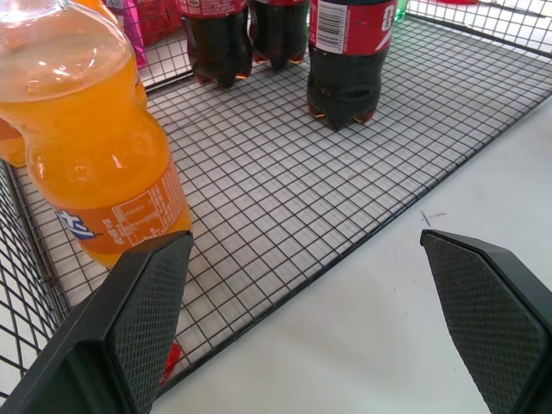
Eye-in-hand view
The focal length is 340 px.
Between point column 474, row 171 and the orange bottle seen at column 94, row 155, how far is it?

248 mm

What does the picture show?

An open two-fingered gripper is in front of a black wire mesh rack holding bottles of orange and dark soda on a white surface.

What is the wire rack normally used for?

Holding or storing items

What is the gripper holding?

Nothing

